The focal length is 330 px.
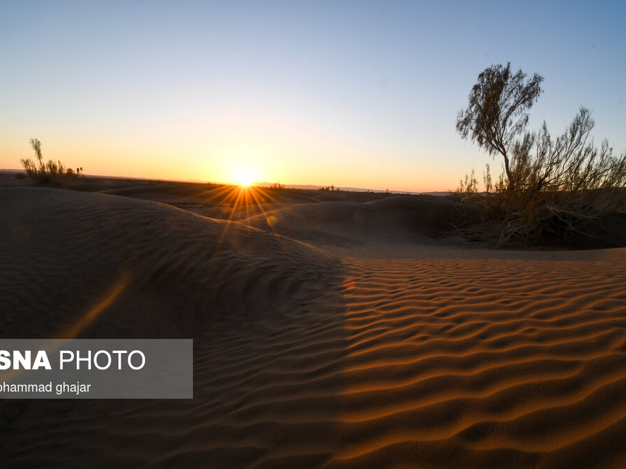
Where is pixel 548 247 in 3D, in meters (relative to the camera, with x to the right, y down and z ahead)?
(7.34, 0.40, 10.66)

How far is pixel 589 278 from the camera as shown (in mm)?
4422

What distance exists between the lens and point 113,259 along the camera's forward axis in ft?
16.5

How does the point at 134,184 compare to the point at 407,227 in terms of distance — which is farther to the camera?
the point at 134,184

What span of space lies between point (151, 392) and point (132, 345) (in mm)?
1031

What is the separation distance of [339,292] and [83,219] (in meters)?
5.19

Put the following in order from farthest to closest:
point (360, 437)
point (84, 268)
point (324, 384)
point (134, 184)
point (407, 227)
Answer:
point (134, 184), point (407, 227), point (84, 268), point (324, 384), point (360, 437)

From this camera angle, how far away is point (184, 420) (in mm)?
2425

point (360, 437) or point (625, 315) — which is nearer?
point (360, 437)

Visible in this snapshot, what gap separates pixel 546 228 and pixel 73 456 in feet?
43.4

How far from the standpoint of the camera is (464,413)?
196cm

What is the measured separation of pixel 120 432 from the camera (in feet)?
7.93

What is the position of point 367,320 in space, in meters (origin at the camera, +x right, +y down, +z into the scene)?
(0.57, 0.93, 3.57)

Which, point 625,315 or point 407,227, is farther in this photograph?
point 407,227

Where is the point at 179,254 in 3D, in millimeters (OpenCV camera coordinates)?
(-2230, 344, 5440)

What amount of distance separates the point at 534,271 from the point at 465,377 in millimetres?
3723

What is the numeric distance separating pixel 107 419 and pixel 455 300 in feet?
11.8

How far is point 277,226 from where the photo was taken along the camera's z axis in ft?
40.9

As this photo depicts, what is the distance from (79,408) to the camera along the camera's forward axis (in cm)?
278

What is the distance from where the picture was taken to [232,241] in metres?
6.50

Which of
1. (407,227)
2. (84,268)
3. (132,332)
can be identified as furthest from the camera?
(407,227)

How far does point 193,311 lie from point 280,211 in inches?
419

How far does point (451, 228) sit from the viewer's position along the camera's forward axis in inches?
602
